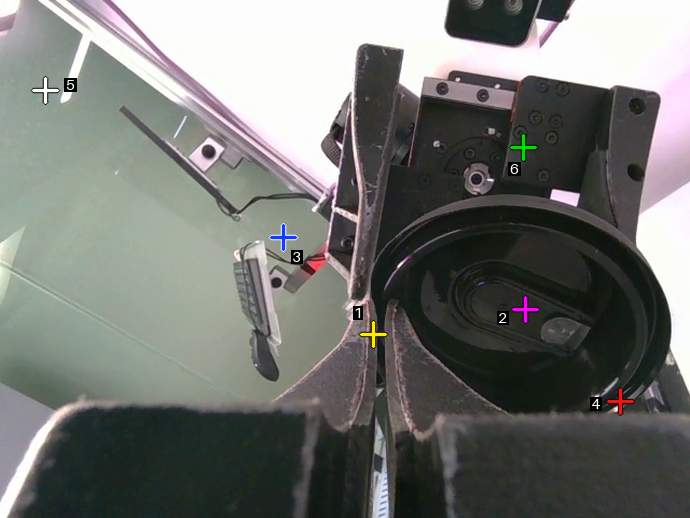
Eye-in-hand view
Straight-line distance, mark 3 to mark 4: 33.9 inches.
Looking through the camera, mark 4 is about 5.4 inches away.
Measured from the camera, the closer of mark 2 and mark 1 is mark 1.
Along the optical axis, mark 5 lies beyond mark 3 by 32.1 inches.
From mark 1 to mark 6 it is 5.7 inches.
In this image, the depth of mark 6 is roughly 8.4 inches.
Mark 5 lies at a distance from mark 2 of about 82.4 inches.
